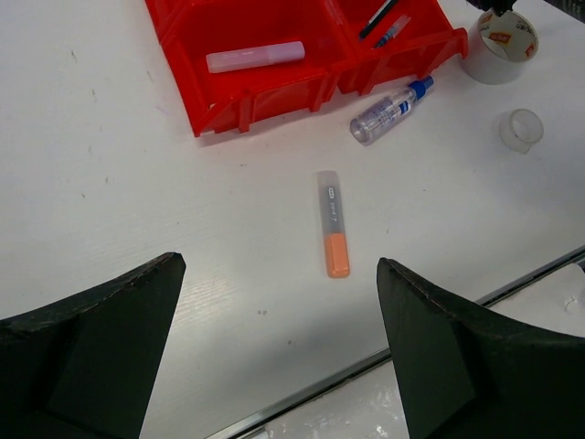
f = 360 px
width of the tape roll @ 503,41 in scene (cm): 8.4
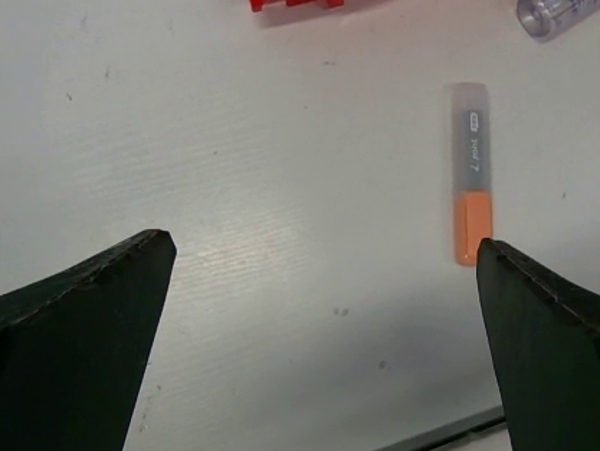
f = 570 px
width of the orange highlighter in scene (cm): 2.3
